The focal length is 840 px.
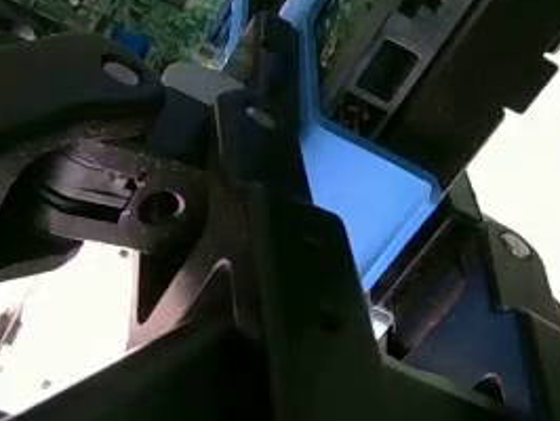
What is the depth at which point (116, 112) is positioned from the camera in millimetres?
106

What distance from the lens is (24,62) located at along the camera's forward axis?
0.101m

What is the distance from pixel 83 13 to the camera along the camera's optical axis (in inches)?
18.78

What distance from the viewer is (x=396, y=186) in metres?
0.133

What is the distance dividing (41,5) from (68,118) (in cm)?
40.8

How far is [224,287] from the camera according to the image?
0.308 feet

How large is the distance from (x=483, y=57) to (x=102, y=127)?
0.197 ft

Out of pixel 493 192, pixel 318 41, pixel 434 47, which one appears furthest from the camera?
pixel 493 192

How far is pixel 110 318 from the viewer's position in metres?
0.633

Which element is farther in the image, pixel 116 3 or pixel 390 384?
pixel 116 3

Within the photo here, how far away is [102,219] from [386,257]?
0.051m

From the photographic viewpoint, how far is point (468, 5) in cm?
12.3

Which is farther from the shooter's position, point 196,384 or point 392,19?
point 392,19

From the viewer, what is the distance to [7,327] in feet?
2.040

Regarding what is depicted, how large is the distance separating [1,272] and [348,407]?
49 millimetres

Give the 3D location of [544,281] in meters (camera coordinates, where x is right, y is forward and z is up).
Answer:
(0.040, 0.127, -0.011)

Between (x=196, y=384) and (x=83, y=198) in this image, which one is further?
(x=83, y=198)

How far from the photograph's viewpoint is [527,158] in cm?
54.4

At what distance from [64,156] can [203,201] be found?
0.064 ft

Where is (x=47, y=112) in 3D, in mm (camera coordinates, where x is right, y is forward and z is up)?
(-27, 96, 11)

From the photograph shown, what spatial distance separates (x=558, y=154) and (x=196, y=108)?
465 mm

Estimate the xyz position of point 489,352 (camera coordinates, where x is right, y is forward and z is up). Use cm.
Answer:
(2.7, 11.0, -1.9)

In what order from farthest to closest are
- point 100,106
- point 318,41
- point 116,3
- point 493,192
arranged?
point 493,192, point 116,3, point 318,41, point 100,106
